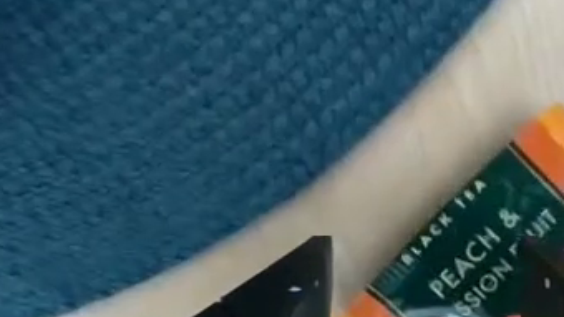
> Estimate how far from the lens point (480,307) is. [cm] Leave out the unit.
10.9
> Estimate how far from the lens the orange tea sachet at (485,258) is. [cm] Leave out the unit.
10.7
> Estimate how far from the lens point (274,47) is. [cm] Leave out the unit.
11.0
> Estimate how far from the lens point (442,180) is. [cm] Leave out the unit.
11.1
